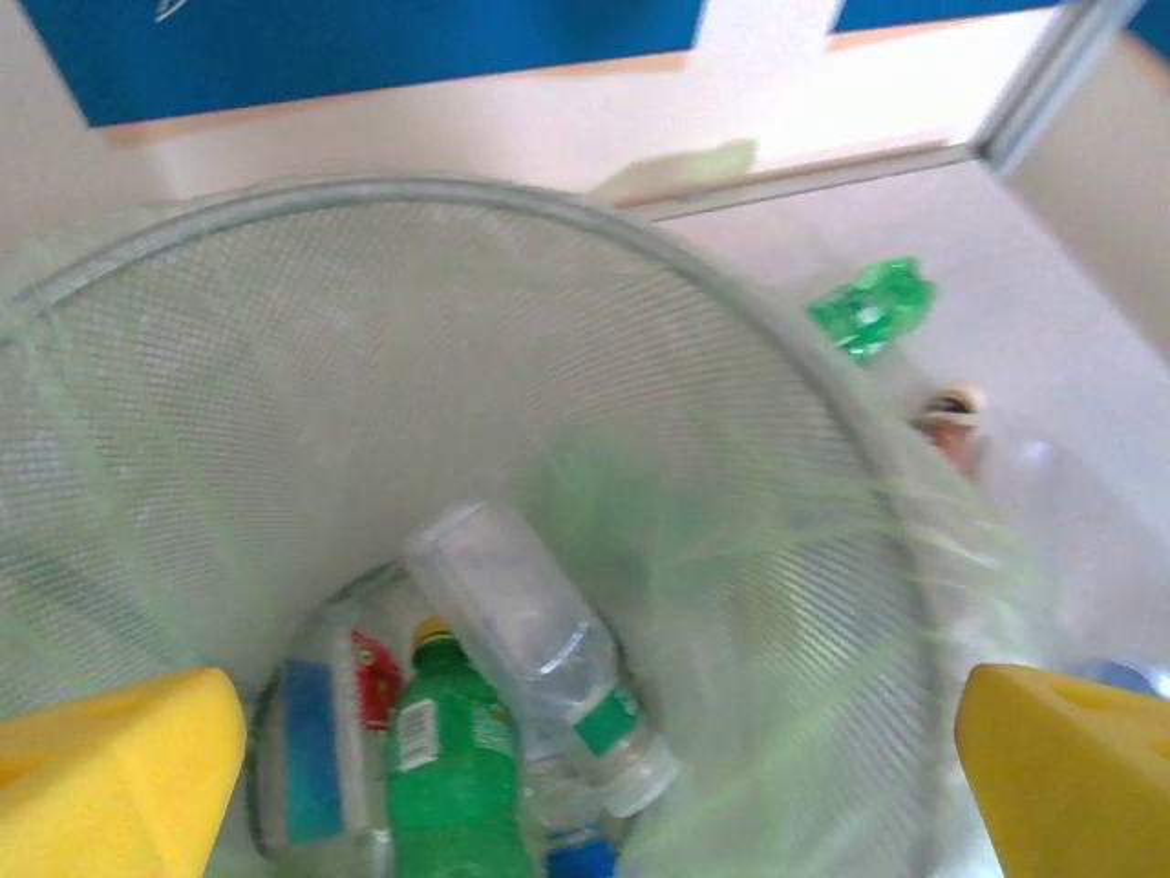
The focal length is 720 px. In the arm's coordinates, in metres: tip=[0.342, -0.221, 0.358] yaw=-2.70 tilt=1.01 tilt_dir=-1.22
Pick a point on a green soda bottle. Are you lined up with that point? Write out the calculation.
Green soda bottle: at (448, 778)
Where the gripper would land if lowered vertically: (519, 834)
Error right in the picture ~ -0.033 m
Error up in the picture ~ 0.021 m
Picture right, in the arm's axes = (cos(yaw), sin(yaw)) = (cos(-2.70), sin(-2.70)) = (-0.904, -0.427)
Picture up, in the arm's axes = (-sin(yaw), cos(yaw)) = (0.427, -0.904)
Move = error right * picture right + error up * picture up = -0.033 * (-0.904, -0.427) + 0.021 * (0.427, -0.904) = (0.039, -0.005) m
Goal = tip + move = (0.342, -0.221) + (0.039, -0.005) = (0.381, -0.226) m
Distance to move = sqrt(0.039**2 + (-0.005)**2) = 0.039 m
Lined up (within 0.02 m)? 0.039 >= 0.02, so no
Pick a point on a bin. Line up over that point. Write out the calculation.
Bin: at (457, 192)
Where the gripper would land if lowered vertically: (519, 834)
Error right in the picture ~ -0.034 m
Error up in the picture ~ 0.163 m
Picture right, in the arm's axes = (cos(yaw), sin(yaw)) = (cos(-2.70), sin(-2.70)) = (-0.904, -0.427)
Picture up, in the arm's axes = (-sin(yaw), cos(yaw)) = (0.427, -0.904)
Move = error right * picture right + error up * picture up = -0.034 * (-0.904, -0.427) + 0.163 * (0.427, -0.904) = (0.100, -0.133) m
Goal = tip + move = (0.342, -0.221) + (0.100, -0.133) = (0.442, -0.354) m
Distance to move = sqrt(0.100**2 + (-0.133)**2) = 0.166 m
Already lined up (within 0.02 m)? 0.166 >= 0.02, so no
